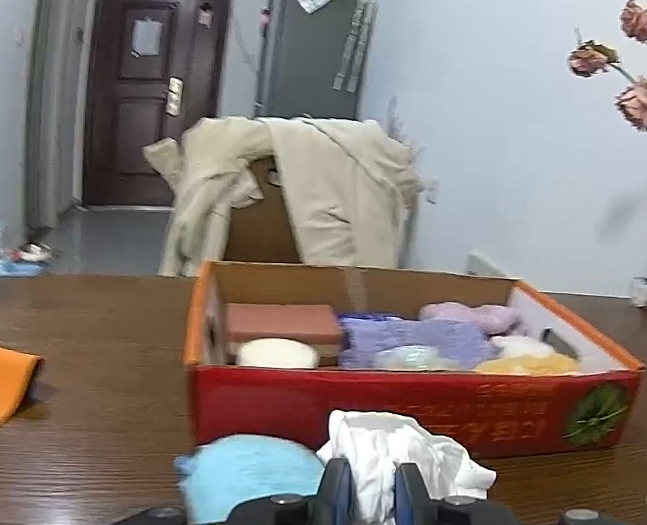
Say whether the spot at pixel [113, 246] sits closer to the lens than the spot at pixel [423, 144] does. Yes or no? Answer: no
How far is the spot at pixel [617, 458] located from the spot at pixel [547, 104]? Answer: 115 cm
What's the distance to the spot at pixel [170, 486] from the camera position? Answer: 31 cm
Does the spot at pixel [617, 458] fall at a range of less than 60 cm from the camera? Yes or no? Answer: yes
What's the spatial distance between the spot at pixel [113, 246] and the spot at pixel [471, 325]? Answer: 342 cm
